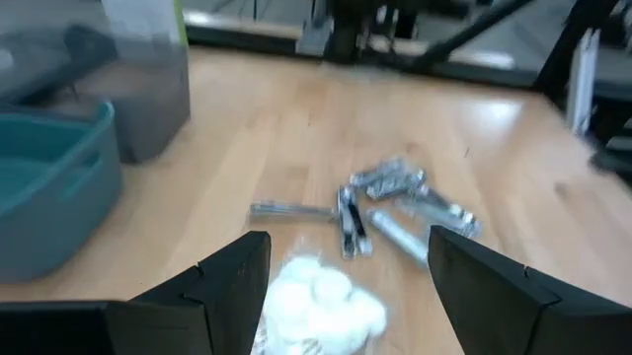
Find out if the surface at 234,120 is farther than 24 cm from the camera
yes
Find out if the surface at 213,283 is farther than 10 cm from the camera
no
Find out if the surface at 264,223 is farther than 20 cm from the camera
yes
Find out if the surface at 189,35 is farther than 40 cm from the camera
yes
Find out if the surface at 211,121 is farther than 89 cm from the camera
no
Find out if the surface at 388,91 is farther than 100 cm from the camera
no
